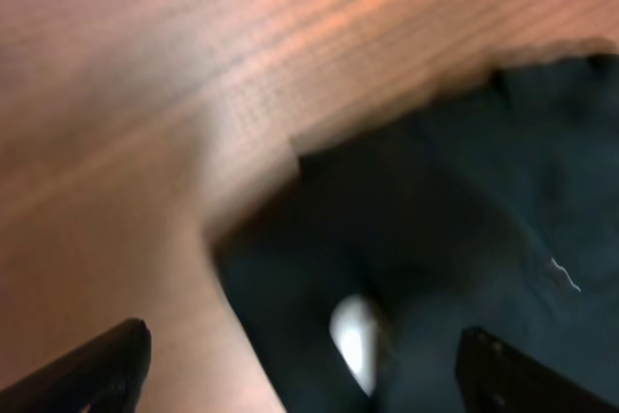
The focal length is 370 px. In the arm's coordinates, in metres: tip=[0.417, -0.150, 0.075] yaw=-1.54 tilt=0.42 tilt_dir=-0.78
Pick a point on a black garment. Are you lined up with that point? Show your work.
Black garment: at (428, 218)
Going straight down, the gripper lands at: (249, 251)
Gap right in the picture ~ 0.091 m
Gap up in the picture ~ 0.012 m
Picture right, in the arm's axes = (cos(yaw), sin(yaw)) = (cos(-1.54), sin(-1.54)) = (0.031, -1.000)
Picture up, in the arm's axes = (-sin(yaw), cos(yaw)) = (1.000, 0.031)
Move = gap right * picture right + gap up * picture up = 0.091 * (0.031, -1.000) + 0.012 * (1.000, 0.031) = (0.015, -0.091) m
Goal = tip + move = (0.417, -0.150) + (0.015, -0.091) = (0.432, -0.241) m
Length of the move = sqrt(0.015**2 + (-0.091)**2) = 0.092 m
Lined up (within 0.02 m)? 0.092 >= 0.02, so no
